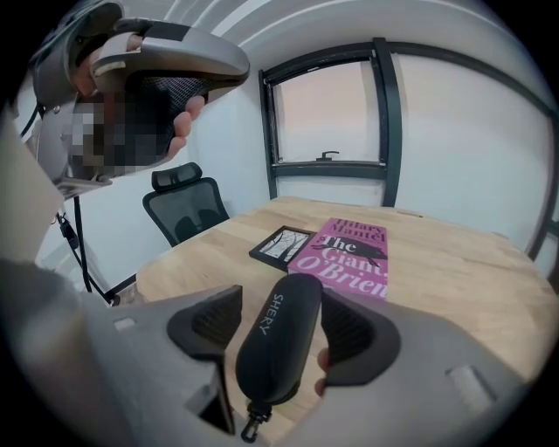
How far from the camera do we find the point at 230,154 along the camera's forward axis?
93.0cm

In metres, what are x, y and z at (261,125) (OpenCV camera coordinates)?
(-0.161, -0.786, 0.929)

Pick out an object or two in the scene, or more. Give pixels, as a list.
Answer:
- glasses case [275,349]
- wooden table [454,263]

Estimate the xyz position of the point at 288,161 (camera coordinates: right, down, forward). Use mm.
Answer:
(62, -519, 1067)

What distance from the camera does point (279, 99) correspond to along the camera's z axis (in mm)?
857

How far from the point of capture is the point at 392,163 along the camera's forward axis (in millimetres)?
588

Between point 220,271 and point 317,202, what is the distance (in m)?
0.537

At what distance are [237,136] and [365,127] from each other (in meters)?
0.876

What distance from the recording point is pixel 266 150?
40.16 inches

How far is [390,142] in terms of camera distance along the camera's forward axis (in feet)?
1.797

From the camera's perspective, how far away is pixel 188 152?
39.84 inches

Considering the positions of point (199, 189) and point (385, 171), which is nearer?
point (385, 171)

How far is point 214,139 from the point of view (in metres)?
0.967

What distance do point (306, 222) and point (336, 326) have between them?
0.390 metres

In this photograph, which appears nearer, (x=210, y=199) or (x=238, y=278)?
(x=238, y=278)

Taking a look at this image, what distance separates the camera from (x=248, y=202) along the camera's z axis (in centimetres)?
102.2

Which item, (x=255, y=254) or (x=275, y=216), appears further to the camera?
(x=275, y=216)

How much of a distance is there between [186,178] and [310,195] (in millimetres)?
936
